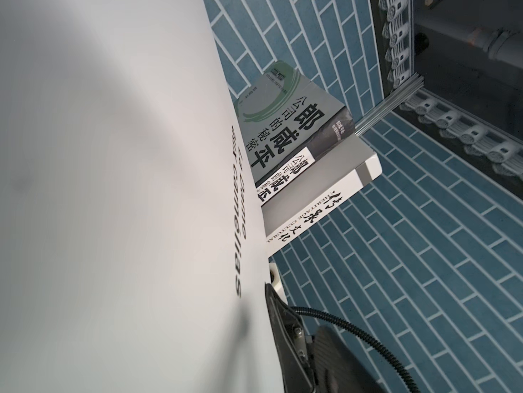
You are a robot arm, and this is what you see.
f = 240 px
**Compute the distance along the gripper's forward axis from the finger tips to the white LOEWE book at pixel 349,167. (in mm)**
190 mm forward.

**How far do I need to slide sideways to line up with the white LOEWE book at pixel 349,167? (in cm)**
From here, 12 cm to the right.

